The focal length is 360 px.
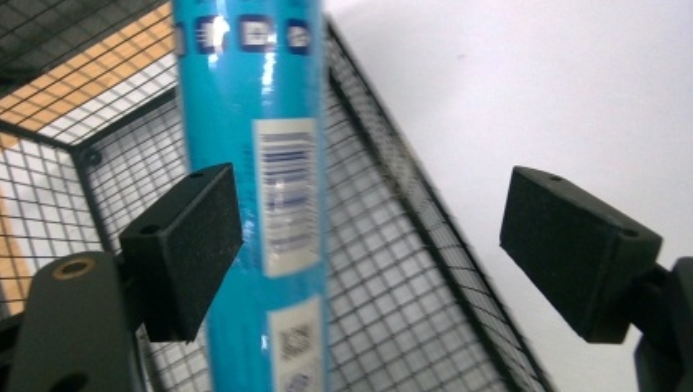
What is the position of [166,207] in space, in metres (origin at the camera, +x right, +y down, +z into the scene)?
(-0.038, 0.002, 0.076)

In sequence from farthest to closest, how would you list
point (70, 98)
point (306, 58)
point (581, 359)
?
point (70, 98)
point (581, 359)
point (306, 58)

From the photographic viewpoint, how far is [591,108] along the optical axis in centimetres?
23.8

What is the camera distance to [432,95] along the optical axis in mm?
250

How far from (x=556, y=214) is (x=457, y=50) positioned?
0.668 ft

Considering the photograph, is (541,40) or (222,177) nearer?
(222,177)

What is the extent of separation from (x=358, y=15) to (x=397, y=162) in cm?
11.7

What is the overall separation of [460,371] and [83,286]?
21.8cm

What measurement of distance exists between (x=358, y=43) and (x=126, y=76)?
0.597 ft

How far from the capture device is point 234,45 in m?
0.122

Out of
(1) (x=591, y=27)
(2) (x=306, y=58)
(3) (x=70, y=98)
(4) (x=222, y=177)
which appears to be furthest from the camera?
(3) (x=70, y=98)

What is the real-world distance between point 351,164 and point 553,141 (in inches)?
5.33

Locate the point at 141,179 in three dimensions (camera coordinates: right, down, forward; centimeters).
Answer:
(-15.3, -1.2, 26.7)

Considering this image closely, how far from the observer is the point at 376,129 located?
0.241 m

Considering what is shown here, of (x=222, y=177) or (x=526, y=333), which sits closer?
(x=222, y=177)

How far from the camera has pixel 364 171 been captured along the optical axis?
24.7 cm

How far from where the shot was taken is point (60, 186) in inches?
10.58

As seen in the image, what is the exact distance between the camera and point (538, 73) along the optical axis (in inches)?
9.66

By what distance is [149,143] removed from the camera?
0.271 meters

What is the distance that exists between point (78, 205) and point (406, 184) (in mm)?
241

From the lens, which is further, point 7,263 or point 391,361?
point 7,263

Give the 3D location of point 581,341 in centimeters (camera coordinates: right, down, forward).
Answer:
(14.4, 8.9, 21.8)

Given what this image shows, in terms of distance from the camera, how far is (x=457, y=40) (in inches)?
10.02
